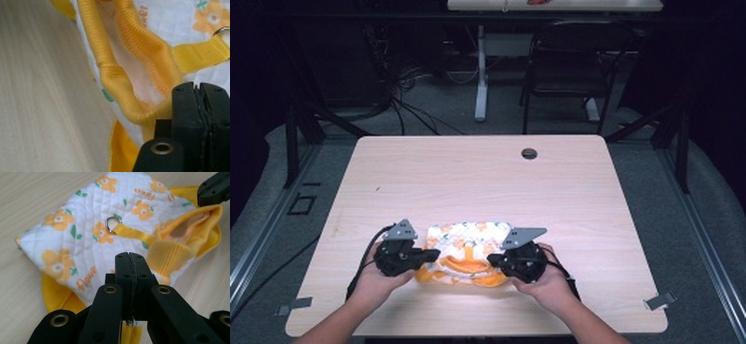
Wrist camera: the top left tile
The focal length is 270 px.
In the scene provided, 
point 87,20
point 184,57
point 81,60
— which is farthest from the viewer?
point 81,60

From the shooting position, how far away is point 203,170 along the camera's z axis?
0.07m

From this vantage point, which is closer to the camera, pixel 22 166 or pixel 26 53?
pixel 22 166

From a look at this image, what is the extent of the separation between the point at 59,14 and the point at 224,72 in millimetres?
153

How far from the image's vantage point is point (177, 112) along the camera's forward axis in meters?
0.08

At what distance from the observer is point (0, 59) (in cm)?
23.5

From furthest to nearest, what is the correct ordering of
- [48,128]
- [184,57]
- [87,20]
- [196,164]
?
[48,128]
[184,57]
[87,20]
[196,164]

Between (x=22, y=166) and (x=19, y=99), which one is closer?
(x=22, y=166)

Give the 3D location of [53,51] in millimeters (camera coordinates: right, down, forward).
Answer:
(-46, -26, 228)

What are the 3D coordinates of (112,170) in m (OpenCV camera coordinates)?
(-0.001, 0.049, 0.162)

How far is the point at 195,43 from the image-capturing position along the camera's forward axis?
0.18 metres

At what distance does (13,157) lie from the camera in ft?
0.61

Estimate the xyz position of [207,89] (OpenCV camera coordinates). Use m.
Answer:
(0.031, 0.001, 0.089)

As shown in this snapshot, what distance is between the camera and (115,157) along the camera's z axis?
167 millimetres

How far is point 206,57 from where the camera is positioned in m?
0.17

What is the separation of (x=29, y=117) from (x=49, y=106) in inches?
0.58

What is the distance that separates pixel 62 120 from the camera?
19.3cm

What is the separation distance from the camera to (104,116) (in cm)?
18.7

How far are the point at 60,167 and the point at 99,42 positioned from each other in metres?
0.10

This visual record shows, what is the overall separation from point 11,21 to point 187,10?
0.15 meters

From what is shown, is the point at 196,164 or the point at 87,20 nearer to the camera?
the point at 196,164

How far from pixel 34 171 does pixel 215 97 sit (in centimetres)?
13.3

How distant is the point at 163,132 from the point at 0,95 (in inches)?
6.41
